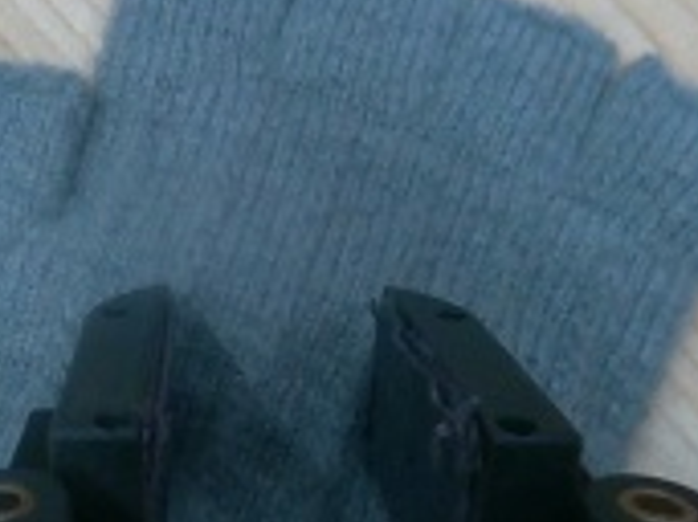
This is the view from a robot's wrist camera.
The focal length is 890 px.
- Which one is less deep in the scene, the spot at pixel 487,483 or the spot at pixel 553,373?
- the spot at pixel 487,483
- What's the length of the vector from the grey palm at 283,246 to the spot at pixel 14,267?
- 31 millimetres
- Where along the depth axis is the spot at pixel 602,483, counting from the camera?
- 73 millimetres
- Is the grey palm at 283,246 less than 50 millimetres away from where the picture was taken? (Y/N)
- N
